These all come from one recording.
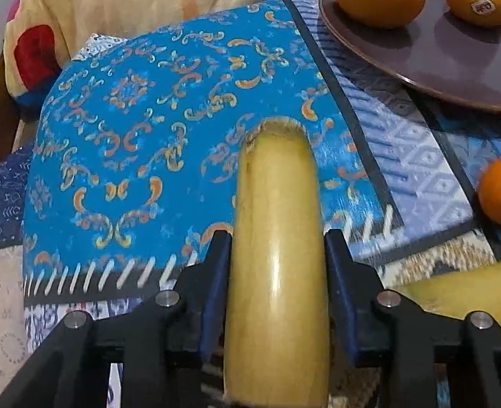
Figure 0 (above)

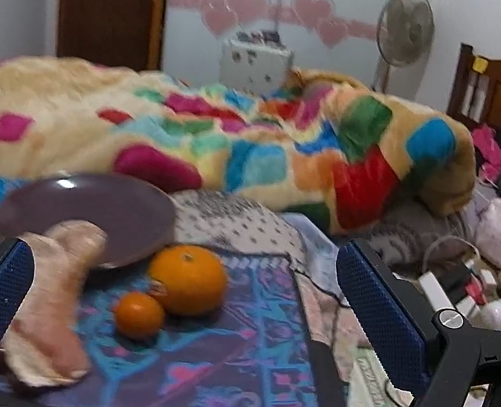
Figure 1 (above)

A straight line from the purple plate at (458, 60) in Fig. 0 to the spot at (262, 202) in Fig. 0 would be 7.0 inches long.
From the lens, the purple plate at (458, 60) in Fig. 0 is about 6.5 inches away.
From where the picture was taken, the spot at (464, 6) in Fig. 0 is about 6.5 inches away.
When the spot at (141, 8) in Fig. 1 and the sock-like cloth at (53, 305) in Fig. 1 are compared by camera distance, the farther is the spot at (141, 8) in Fig. 1.
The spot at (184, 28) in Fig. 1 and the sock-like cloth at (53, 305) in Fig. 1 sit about 81.9 inches from each other.
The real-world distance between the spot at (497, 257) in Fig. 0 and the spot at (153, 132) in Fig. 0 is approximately 7.6 inches.
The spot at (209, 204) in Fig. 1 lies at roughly 16.9 inches from the camera.
